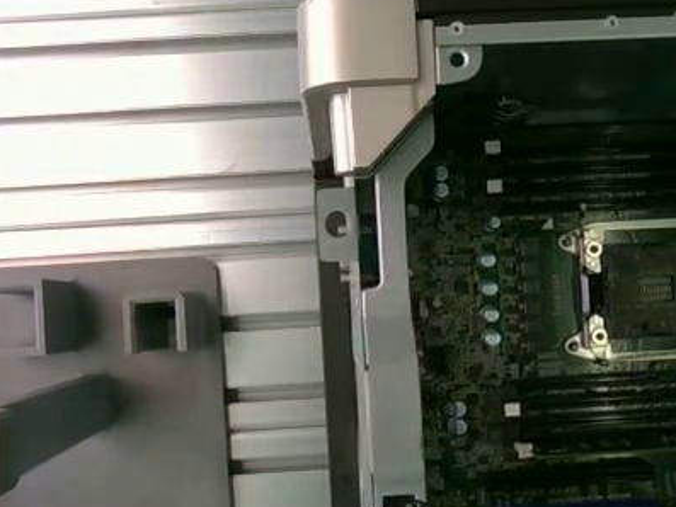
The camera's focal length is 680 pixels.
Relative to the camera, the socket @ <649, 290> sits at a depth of 0.357 m.
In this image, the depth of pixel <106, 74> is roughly 0.387 m.
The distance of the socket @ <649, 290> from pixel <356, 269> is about 0.208 m.
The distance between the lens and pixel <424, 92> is 0.216 m.
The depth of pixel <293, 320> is 0.377 m.
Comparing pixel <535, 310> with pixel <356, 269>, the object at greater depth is pixel <535, 310>.
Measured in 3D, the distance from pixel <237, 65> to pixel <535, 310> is 0.213 m.
